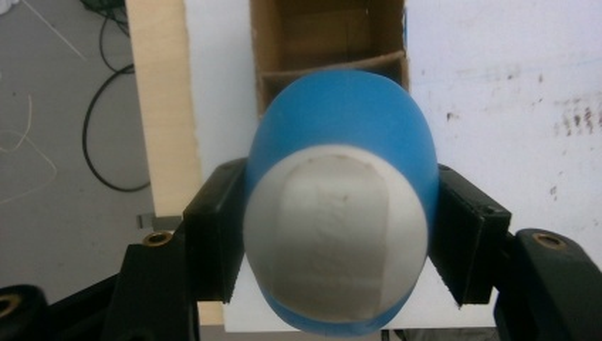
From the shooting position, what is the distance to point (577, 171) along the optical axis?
0.34 m

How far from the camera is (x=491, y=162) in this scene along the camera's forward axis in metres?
0.35

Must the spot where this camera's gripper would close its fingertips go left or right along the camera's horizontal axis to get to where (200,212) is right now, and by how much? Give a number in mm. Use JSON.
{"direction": "left", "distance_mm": 33}

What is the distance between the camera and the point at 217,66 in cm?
37.2

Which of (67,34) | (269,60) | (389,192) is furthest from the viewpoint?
(67,34)

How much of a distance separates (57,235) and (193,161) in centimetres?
109.9

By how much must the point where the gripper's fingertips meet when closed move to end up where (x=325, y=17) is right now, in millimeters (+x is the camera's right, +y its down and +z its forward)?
(18, -178, 229)

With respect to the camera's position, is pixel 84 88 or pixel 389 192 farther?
pixel 84 88

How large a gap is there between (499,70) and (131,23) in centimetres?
44.9

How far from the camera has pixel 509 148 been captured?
345 mm

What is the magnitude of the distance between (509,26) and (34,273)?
1600 millimetres

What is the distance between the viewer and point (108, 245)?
1.13m

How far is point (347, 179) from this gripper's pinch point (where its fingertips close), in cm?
4.7

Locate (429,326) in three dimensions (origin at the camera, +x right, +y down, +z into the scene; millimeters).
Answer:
(158, 191, 378)

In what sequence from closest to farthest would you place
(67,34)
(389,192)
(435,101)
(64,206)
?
1. (389,192)
2. (435,101)
3. (67,34)
4. (64,206)

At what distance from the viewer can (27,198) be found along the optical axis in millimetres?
1140

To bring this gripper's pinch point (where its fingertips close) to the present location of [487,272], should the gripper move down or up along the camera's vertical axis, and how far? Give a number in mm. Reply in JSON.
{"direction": "down", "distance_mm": 17}

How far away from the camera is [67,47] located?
1.06 m

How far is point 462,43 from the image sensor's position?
1.114 feet

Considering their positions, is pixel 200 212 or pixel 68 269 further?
pixel 68 269

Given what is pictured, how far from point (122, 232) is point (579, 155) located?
49.48 inches

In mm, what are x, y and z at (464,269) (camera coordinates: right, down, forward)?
(41, 25, 76)

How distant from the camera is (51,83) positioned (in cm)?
108.1

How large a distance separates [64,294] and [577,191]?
153.6cm

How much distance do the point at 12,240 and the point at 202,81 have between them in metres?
1.31

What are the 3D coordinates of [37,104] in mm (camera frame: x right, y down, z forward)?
(-946, -238, 1096)

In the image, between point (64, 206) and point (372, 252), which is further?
point (64, 206)
